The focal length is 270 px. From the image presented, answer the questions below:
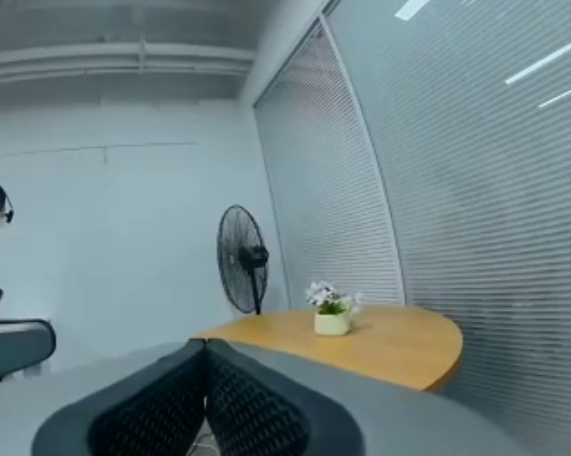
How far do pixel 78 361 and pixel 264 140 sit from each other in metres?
2.412

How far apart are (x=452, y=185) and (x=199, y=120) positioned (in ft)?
7.125

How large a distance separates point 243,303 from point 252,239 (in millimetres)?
473

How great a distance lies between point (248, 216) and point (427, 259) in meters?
1.212

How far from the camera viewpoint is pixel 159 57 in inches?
73.36

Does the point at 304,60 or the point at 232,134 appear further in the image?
the point at 232,134

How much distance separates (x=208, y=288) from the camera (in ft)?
7.175

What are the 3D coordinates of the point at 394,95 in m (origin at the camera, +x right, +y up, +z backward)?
(0.544, 0.609, -1.234)

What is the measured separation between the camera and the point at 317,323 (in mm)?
1031

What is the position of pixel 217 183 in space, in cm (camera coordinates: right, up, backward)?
(-59.8, 39.8, -237.5)

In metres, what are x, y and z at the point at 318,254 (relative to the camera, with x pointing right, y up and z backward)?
(0.226, -0.176, -1.891)

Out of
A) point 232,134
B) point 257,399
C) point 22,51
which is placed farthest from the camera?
point 232,134

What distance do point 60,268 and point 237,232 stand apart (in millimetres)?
1440

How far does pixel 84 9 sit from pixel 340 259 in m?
3.096

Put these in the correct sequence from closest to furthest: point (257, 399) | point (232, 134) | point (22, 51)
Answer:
point (257, 399), point (22, 51), point (232, 134)

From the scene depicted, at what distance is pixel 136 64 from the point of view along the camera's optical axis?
5.863ft

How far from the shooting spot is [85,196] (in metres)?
1.804

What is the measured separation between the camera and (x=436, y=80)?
41.23 inches

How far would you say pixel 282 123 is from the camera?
206.4 centimetres

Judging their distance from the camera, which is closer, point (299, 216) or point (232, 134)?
point (299, 216)

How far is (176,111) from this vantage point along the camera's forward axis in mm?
2313

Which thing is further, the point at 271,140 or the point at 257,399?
the point at 271,140

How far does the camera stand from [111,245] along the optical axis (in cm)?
185.9
